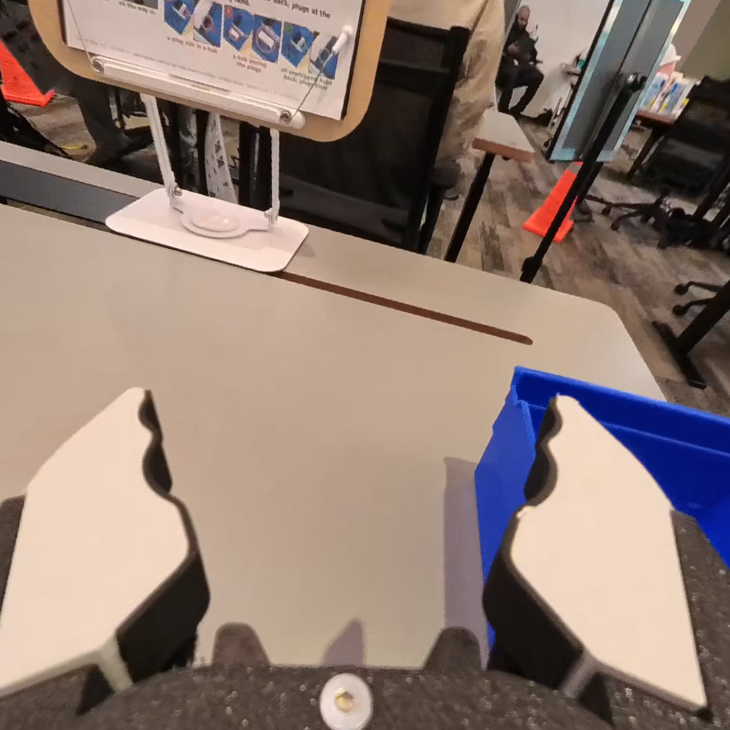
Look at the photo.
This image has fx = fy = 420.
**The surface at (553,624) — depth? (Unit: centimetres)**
5.9 cm

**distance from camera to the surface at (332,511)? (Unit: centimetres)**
28.6 cm

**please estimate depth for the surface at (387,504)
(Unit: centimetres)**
30.1 cm

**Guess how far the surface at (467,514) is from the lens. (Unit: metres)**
0.310 m

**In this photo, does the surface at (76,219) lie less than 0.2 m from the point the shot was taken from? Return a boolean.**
False

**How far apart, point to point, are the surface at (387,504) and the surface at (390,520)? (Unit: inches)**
0.5 in

